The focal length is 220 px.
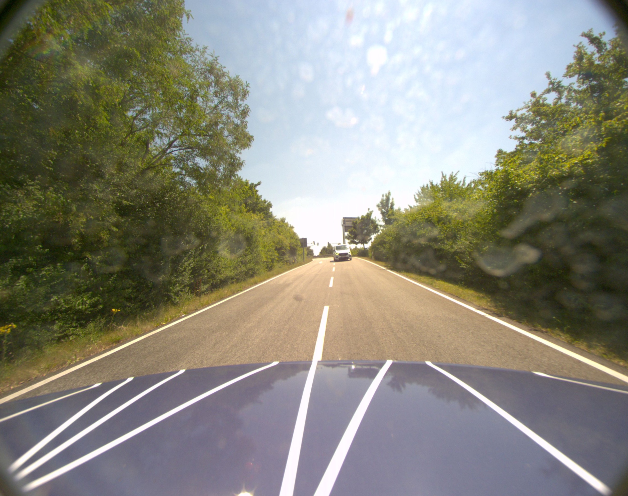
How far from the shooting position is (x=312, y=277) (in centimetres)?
1302

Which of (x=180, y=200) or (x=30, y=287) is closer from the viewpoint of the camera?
(x=30, y=287)

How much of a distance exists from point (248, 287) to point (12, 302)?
7.11 metres

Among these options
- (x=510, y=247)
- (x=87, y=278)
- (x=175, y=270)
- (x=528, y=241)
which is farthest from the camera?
(x=175, y=270)

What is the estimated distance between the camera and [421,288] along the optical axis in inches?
325

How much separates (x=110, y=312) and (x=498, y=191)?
10.4m

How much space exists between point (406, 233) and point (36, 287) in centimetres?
1475

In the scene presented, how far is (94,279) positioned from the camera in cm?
527

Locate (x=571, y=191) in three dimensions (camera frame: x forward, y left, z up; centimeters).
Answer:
(453, -527, 121)

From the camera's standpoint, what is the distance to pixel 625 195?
394 cm

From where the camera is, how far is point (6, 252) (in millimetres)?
3880

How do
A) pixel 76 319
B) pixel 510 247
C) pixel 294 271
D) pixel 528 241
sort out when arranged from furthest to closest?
pixel 294 271
pixel 510 247
pixel 528 241
pixel 76 319

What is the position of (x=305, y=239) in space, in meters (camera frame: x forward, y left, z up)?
(35.51, 1.63, 1.76)

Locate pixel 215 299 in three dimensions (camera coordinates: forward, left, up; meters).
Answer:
(7.31, 3.32, -1.63)

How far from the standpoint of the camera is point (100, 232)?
5.60 metres

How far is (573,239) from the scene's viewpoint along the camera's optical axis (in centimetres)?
501

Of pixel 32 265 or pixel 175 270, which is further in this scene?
pixel 175 270

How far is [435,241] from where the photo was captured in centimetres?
1188

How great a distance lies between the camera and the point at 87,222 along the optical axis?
5.17 metres

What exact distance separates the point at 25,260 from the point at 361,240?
120 feet

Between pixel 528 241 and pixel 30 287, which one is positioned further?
pixel 528 241

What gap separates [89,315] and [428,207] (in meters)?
14.9

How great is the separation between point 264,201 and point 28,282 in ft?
70.9
